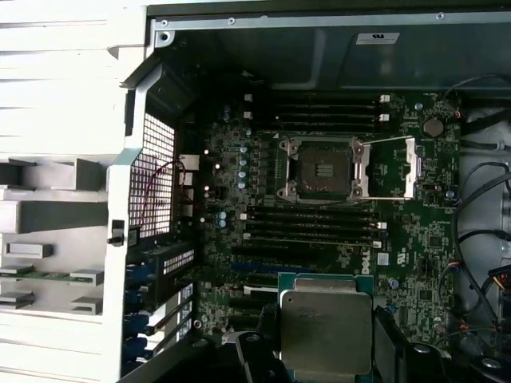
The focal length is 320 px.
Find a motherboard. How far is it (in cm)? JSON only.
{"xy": [332, 183], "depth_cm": 34.7}
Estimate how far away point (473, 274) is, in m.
0.339
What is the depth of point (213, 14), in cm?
22.2
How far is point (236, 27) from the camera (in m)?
0.221
